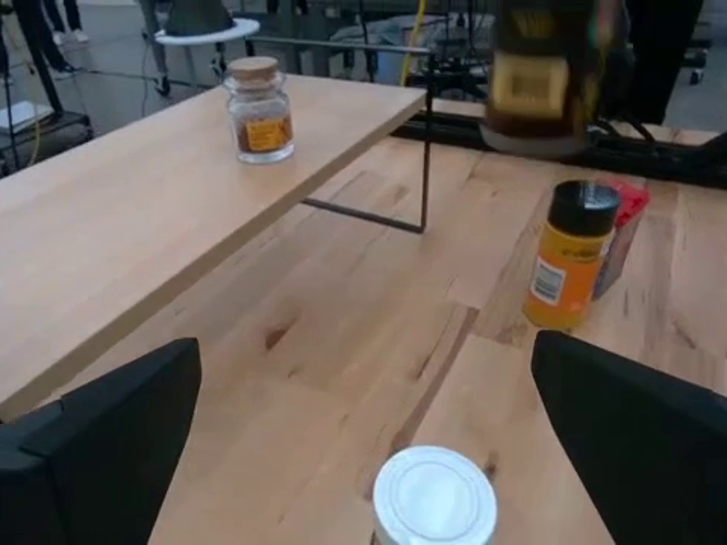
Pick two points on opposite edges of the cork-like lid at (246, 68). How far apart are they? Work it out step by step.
Real size ≈ 2.9 cm
Endpoints: (229, 68), (276, 68)
Apparent size = 276 − 229 = 47 px
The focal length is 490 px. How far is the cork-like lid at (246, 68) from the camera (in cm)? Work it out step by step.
Distance from the camera = focal length × real size ÷ apparent size = 490 × 2.9 ÷ 47 = 30.2 cm
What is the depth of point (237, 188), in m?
0.301
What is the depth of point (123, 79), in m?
3.714
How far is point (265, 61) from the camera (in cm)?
30.9
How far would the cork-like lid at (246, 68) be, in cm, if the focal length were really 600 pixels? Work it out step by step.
Distance from the camera = focal length × real size ÷ apparent size = 600 × 2.9 ÷ 47 = 37.0 cm
